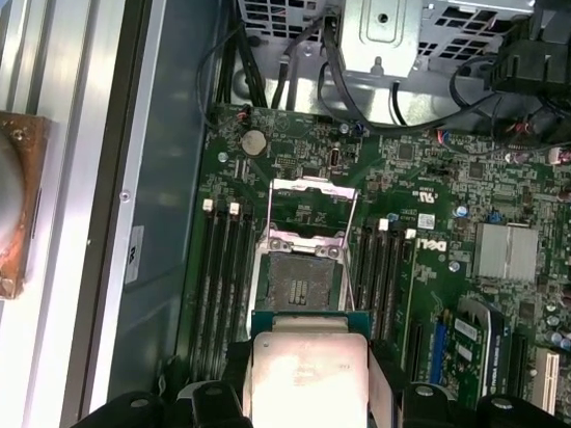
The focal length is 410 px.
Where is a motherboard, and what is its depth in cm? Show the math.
Location: (322, 214)
Opposite edges: (192, 240), (568, 282)
Size in the image = √((568 - 192)² + (282 - 240)²) = 378 px
Physical size ≈ 30.1 cm
Distance from the camera = focal length × physical size / size in the image = 410 × 30.1 / 378 = 32.6 cm
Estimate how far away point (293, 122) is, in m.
0.335
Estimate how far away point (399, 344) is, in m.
0.322
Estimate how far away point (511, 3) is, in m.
0.258
